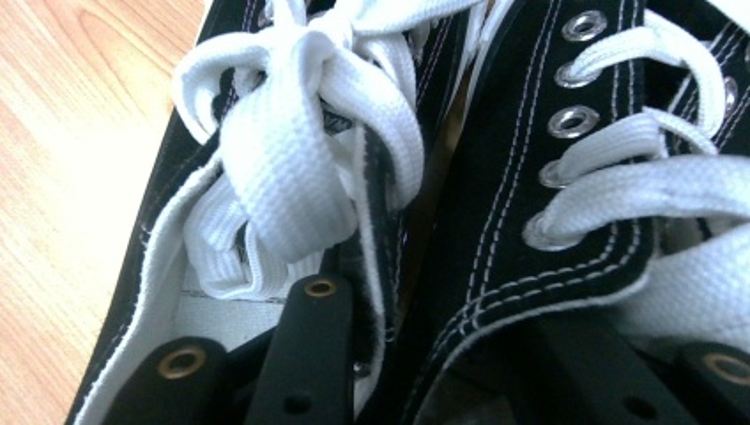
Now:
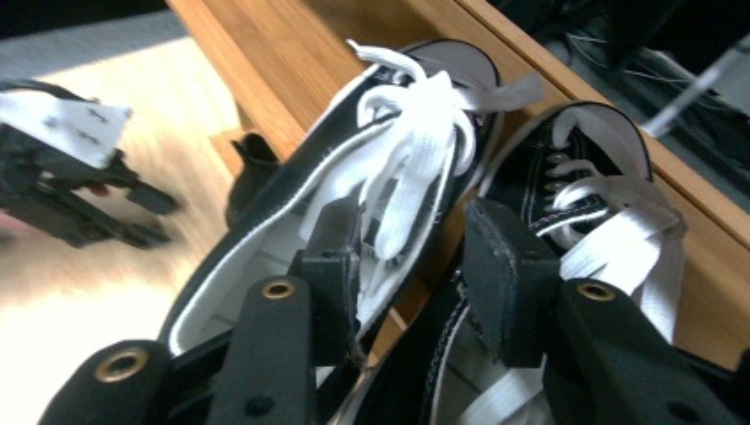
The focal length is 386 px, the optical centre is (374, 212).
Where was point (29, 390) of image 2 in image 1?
out of view
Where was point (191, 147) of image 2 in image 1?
out of view
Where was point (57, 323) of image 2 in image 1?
out of view
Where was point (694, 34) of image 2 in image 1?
out of view
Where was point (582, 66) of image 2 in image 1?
out of view
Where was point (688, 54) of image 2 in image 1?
out of view
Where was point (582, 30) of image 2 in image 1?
out of view
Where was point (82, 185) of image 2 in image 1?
out of view
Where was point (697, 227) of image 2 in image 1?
out of view
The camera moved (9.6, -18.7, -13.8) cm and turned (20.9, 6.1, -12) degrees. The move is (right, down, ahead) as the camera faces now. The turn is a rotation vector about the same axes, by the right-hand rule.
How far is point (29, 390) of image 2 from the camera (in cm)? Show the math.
Match in image 1: out of view, so can't triangulate
Estimated depth ≈ 30.1 cm
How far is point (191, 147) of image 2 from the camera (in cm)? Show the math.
Match in image 1: out of view, so can't triangulate
Estimated depth ≈ 43.3 cm
